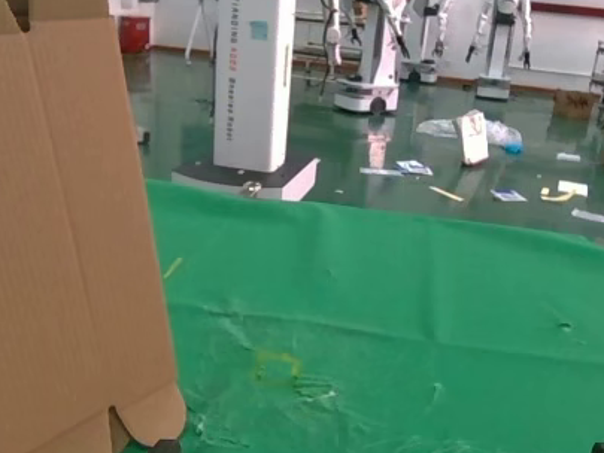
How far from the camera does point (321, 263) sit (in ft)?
2.154

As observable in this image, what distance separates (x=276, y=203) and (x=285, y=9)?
184.5cm

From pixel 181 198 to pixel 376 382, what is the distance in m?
0.456

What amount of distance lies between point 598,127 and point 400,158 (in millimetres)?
2447

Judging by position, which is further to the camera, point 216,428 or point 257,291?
point 257,291

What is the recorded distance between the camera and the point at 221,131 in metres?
2.653

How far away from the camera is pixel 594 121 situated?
530.8 cm

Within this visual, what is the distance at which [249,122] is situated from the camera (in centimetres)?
260.0

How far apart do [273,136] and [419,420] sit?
7.389ft

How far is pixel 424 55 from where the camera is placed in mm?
6259

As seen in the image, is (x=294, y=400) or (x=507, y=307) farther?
(x=507, y=307)

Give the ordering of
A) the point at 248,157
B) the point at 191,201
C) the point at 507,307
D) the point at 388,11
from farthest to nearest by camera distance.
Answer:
the point at 388,11, the point at 248,157, the point at 191,201, the point at 507,307

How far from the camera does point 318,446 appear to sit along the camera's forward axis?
0.391 m

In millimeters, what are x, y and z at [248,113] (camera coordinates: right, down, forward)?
(-233, -496, 2588)

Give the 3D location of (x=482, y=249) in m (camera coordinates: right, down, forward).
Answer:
(0.227, 0.029, 0.723)

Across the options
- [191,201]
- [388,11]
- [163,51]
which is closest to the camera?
[191,201]

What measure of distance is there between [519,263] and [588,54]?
20.626 feet

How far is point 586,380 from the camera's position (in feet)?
1.558

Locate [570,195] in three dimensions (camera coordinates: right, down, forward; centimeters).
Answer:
(165.2, -18.8, 348.3)

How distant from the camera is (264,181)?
8.594 ft

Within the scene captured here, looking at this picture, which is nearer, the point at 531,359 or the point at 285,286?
the point at 531,359

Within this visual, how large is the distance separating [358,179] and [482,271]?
2.814 metres

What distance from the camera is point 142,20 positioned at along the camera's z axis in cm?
662.3
